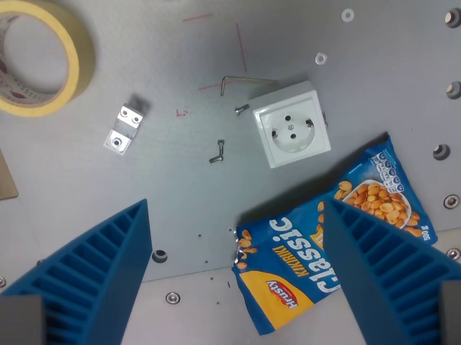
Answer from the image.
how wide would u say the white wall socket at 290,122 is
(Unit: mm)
76 millimeters
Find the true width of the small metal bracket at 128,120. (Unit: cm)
2.8 centimeters
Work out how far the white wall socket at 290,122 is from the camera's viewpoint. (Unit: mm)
521 millimeters
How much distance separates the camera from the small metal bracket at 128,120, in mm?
539 millimeters
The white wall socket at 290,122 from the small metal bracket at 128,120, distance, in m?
0.199 meters
